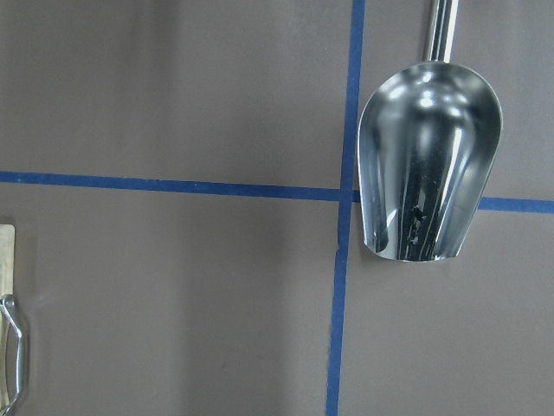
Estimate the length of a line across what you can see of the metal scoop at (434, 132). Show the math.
True size ≈ 9.6 cm
Endpoints: (363, 113), (495, 149)
Size in pixels = sqrt((495 - 363)^2 + (149 - 113)^2) = 137 px
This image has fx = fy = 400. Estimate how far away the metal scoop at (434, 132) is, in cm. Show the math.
Depth = focal length * true size / size in pixels = 400 * 9.6 / 137 = 28.0 cm
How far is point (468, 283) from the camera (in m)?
0.316
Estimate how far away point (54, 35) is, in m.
0.351
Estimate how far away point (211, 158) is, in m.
0.337
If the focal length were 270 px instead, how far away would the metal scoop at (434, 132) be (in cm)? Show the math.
Depth = focal length * true size / size in pixels = 270 * 9.6 / 137 = 18.9 cm
